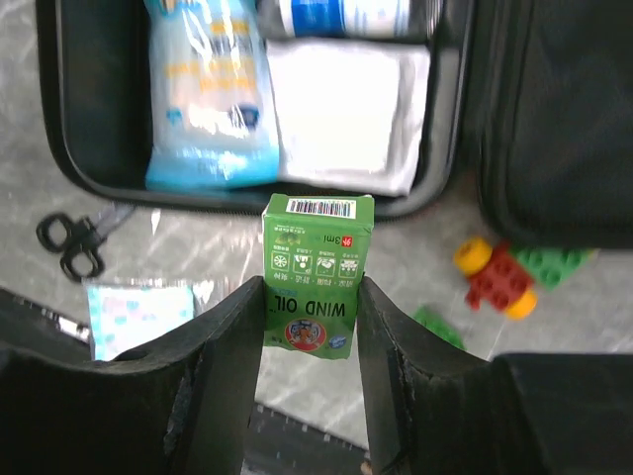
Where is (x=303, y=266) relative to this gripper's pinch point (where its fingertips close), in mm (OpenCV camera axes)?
(-2, -8, -19)

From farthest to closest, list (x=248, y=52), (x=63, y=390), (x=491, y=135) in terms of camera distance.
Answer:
(x=248, y=52) → (x=491, y=135) → (x=63, y=390)

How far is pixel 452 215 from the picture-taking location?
0.950 ft

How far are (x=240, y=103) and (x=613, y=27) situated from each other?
0.697 feet

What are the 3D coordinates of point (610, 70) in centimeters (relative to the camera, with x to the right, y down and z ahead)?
(14.5, -8.3, 19.4)

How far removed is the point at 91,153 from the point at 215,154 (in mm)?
76

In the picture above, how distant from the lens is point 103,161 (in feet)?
0.779

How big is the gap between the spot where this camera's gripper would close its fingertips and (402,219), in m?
0.081

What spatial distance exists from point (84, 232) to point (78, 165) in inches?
4.65

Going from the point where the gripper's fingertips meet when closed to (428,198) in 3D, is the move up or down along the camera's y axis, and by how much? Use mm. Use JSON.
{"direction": "up", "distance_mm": 38}

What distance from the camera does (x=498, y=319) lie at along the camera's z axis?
0.300 m

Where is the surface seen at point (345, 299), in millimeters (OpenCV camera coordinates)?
(7, 22, 135)

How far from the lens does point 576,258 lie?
241 mm

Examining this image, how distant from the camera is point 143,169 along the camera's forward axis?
0.276m

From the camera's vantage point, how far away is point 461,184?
0.285m

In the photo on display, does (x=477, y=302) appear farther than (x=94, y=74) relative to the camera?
Yes

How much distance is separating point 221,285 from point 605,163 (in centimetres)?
27.0

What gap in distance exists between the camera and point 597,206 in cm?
21.0

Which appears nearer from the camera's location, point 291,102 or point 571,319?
point 291,102

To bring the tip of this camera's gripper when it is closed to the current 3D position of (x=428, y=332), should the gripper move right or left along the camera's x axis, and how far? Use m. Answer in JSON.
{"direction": "right", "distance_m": 0.030}

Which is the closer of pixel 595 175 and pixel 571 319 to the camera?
pixel 595 175

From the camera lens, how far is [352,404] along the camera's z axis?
0.323m

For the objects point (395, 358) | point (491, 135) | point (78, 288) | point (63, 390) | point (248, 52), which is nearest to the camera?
point (63, 390)

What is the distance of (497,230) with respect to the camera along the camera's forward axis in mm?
199

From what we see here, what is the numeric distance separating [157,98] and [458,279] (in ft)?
0.846

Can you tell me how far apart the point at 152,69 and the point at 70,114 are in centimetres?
7.8

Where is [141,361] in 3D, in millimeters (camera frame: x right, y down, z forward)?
(-32, 22, 68)
